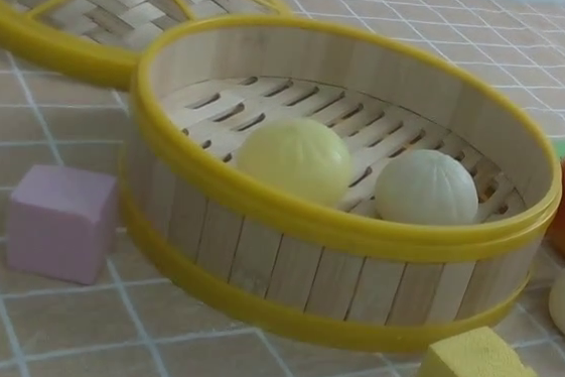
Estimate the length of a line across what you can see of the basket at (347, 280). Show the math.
Real size ≈ 19.5 cm
Edges: (131, 125), (538, 247)
Apparent size = √((538 − 131)² + (247 − 125)²) = 425 px
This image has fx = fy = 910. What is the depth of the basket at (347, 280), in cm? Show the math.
Distance = focal length × real size / apparent size = 910 × 19.5 / 425 = 41.8 cm
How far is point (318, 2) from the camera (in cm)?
77.4
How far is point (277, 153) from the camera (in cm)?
41.4
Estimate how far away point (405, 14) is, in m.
0.817
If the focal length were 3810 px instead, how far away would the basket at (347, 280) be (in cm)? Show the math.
Distance = focal length × real size / apparent size = 3810 × 19.5 / 425 = 174.8 cm
